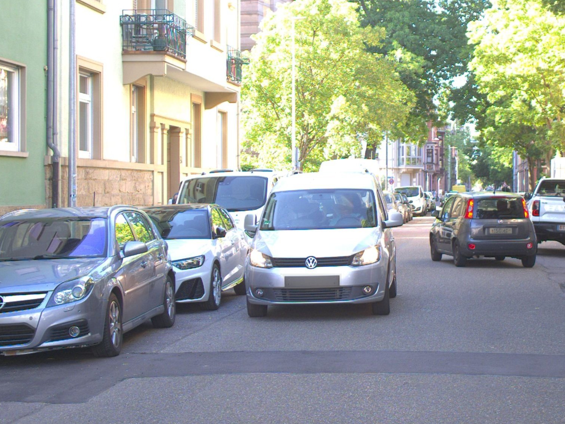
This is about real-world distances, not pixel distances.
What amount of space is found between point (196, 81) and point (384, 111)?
80.0ft

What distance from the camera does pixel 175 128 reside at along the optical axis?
32612mm

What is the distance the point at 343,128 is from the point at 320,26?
16.1 ft

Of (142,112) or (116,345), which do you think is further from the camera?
(142,112)

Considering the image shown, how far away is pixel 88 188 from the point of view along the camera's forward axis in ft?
82.9

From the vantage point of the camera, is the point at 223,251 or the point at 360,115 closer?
the point at 223,251

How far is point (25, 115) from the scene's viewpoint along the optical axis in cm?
2295

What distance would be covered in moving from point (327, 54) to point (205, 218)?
41616 millimetres

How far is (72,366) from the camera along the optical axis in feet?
38.5

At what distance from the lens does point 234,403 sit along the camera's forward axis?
935 cm

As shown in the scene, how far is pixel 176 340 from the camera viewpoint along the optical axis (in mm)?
13711

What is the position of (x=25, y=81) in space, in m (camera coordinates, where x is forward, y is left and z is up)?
(22.99, 4.56, 2.29)

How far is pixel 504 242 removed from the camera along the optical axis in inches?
988

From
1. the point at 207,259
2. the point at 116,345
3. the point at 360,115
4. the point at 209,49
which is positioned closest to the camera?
the point at 116,345

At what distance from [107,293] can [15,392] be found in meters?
1.74

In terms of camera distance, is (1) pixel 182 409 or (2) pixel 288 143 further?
(2) pixel 288 143

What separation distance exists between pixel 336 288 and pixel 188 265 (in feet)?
7.28

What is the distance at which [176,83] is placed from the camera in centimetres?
3261

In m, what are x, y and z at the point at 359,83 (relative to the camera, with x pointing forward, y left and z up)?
(58.96, -3.54, 5.82)

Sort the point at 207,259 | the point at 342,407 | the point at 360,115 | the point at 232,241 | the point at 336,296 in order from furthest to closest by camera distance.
the point at 360,115
the point at 232,241
the point at 207,259
the point at 336,296
the point at 342,407

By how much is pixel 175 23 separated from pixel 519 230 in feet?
30.5

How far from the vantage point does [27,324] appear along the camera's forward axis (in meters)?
11.4

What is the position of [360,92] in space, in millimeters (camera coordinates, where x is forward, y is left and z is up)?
(60296, -3639, 5550)
